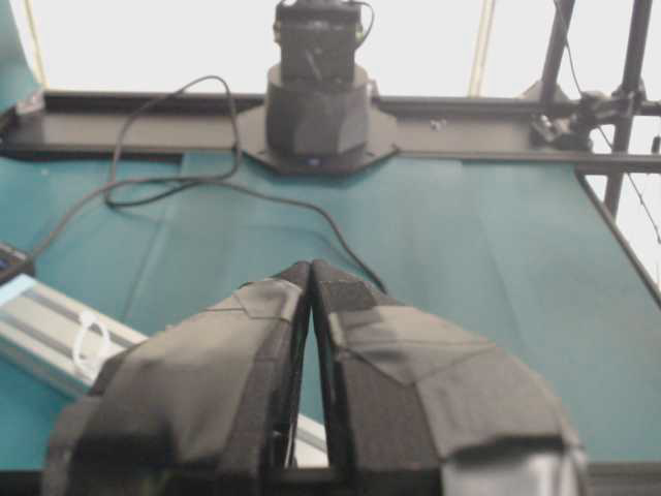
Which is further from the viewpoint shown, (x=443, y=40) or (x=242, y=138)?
(x=443, y=40)

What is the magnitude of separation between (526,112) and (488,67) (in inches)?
21.70

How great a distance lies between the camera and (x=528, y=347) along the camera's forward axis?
53.7 cm

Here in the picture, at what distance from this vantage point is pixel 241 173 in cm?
75.3

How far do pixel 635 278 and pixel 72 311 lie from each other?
500 millimetres

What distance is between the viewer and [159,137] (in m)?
0.821

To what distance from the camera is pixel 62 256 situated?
0.618 m

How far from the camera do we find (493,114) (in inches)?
35.32

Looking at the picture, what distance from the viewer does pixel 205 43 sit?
1334 mm

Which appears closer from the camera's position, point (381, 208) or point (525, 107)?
point (381, 208)

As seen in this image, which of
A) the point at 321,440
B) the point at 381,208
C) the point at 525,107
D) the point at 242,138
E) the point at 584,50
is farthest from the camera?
the point at 584,50

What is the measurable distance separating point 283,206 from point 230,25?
747 millimetres

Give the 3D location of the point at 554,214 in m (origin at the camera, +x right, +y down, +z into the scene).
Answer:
(0.251, -0.030, 0.701)

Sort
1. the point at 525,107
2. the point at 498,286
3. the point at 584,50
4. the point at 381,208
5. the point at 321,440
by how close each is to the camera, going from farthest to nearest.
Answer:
1. the point at 584,50
2. the point at 525,107
3. the point at 381,208
4. the point at 498,286
5. the point at 321,440

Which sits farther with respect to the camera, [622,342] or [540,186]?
[540,186]

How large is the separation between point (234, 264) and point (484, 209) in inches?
10.83

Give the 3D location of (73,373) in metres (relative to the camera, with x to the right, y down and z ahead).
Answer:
(-0.174, 0.093, 0.468)

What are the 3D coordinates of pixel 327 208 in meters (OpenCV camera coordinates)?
(0.010, -0.037, 0.698)

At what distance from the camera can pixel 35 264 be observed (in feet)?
2.001

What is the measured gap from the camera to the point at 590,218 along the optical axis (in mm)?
697

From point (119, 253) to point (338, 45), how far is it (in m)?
0.328

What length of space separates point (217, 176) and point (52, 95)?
0.325 metres

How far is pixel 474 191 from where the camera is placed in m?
0.730
